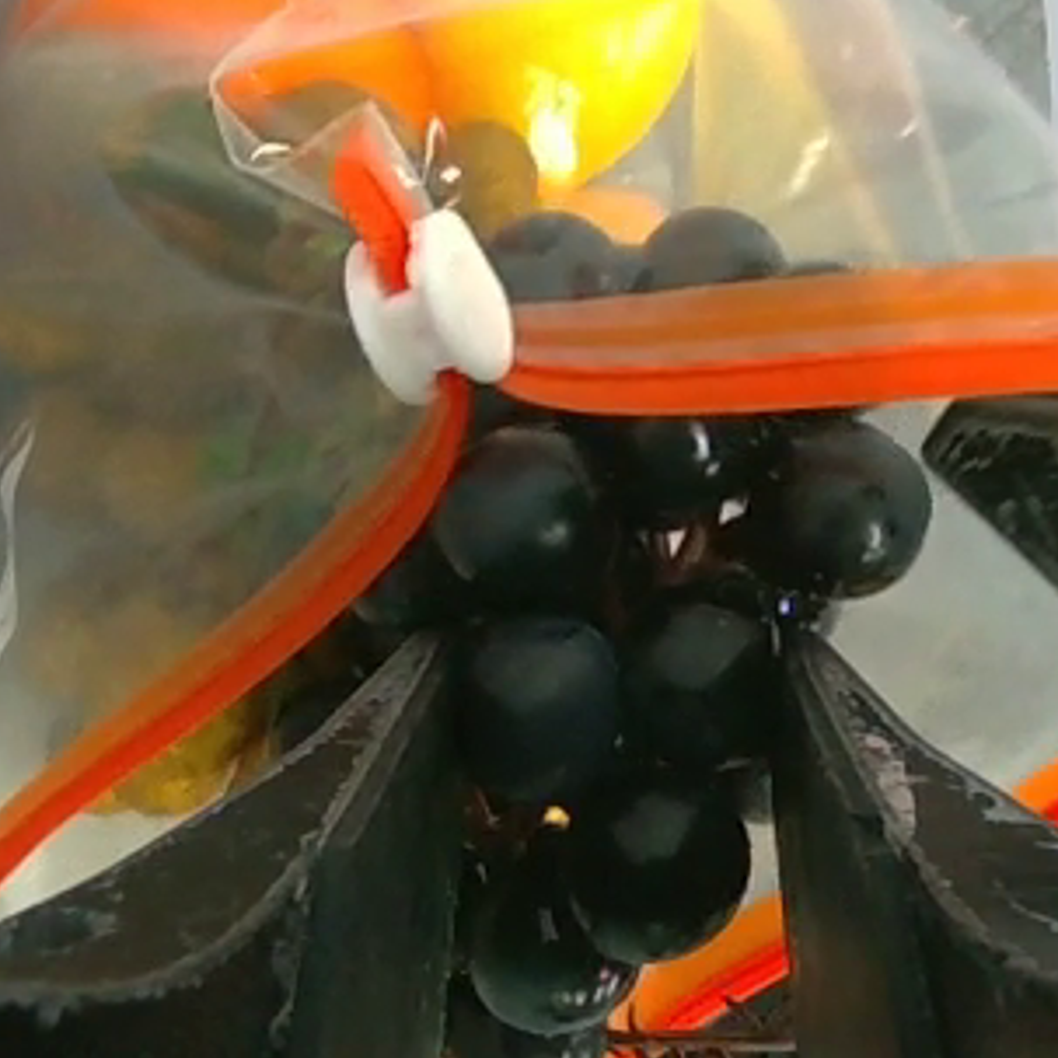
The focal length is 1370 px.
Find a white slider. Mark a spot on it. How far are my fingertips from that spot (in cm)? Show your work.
Where the fingertips would meet: pixel (614, 659), depth ≈ 14.9 cm
White slider: pixel (424, 329), depth ≈ 12.4 cm
Forward = object depth − fingertip depth = 12.4 − 14.9 = -2.5 cm
Right of the fingertips ≈ -1.7 cm
Down from the fingertips ≈ -3.3 cm
Straight-line distance = √(forward² + right² + down²) = √((-2.5)² + (-1.7)² + (-3.3)²) = 4.5 cm
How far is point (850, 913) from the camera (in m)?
0.092
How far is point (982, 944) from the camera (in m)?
0.069
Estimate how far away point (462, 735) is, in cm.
13.3
